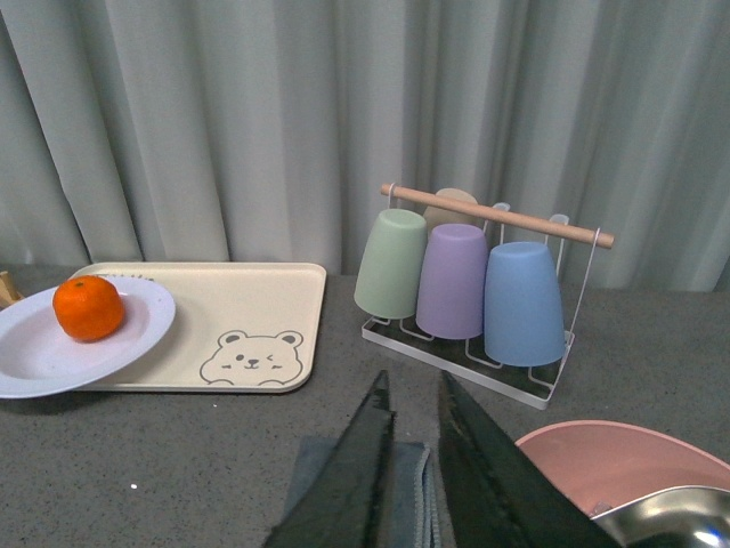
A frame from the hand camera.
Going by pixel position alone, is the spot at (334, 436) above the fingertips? No.
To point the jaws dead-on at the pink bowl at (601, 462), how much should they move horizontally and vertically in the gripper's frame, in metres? Right by 0.167 m, down by 0.216 m.
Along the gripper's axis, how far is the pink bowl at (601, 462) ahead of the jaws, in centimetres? 14.7 cm.
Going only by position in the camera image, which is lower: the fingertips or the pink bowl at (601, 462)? The pink bowl at (601, 462).
